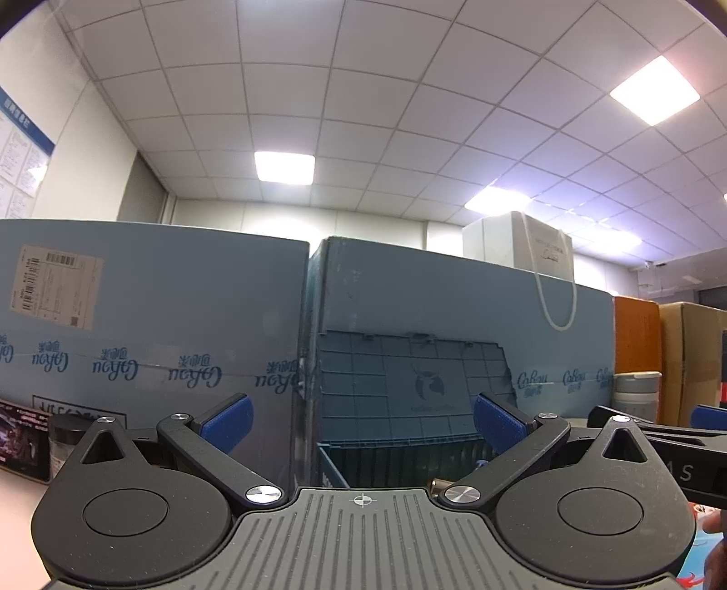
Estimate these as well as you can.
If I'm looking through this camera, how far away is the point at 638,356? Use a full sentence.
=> The estimated depth of the point at 638,356 from the camera is 0.48 metres.
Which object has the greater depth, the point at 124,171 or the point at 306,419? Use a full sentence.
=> Comparing the point at 124,171 with the point at 306,419, the object at greater depth is the point at 124,171.
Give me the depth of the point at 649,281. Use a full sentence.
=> The point at 649,281 sits 4.57 metres from the camera.
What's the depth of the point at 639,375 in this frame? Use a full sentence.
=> The point at 639,375 appears at a camera distance of 0.37 metres.
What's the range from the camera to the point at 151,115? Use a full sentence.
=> The point at 151,115 is at a depth of 2.06 metres.
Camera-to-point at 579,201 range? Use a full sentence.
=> The depth at the point at 579,201 is 3.14 metres.
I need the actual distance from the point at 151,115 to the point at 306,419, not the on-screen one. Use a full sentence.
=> A straight line from the point at 151,115 to the point at 306,419 would be 3.04 metres long.
